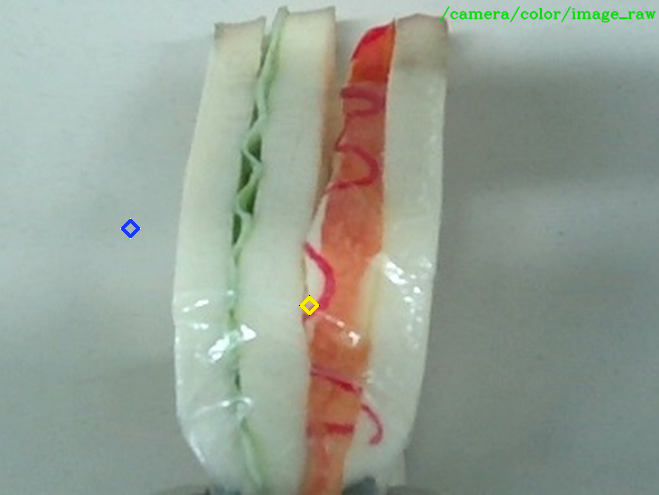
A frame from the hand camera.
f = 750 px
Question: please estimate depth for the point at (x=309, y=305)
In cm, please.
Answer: ~12.5 centimeters

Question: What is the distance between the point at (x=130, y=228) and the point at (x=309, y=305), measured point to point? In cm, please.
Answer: ~9.2 centimeters

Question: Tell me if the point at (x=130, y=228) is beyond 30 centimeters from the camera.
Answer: no

